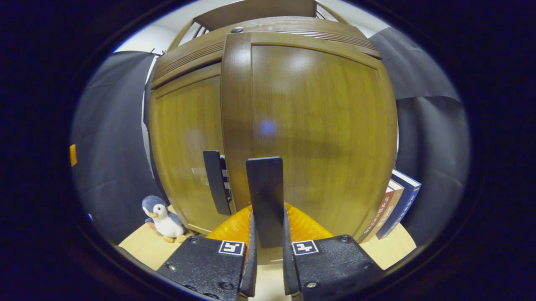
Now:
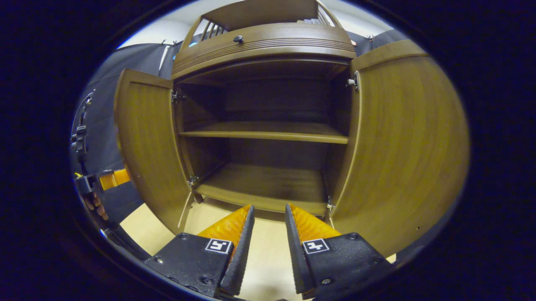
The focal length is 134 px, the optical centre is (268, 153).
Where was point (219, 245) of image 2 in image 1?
on the gripper
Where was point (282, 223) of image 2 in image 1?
hidden
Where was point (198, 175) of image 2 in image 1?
hidden
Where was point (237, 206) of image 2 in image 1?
hidden
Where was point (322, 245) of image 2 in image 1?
on the gripper
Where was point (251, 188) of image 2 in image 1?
hidden
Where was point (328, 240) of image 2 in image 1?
on the gripper
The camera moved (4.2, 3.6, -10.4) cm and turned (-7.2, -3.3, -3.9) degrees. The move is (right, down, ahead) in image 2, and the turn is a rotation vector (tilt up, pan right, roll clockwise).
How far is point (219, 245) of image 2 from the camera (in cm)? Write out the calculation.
Same point in image 1: it moves with the camera, so can't triangulate
Depth by eye: about 6.1 cm
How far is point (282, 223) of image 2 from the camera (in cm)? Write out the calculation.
Same point in image 1: hidden, so can't triangulate
Depth by eye: about 48.2 cm
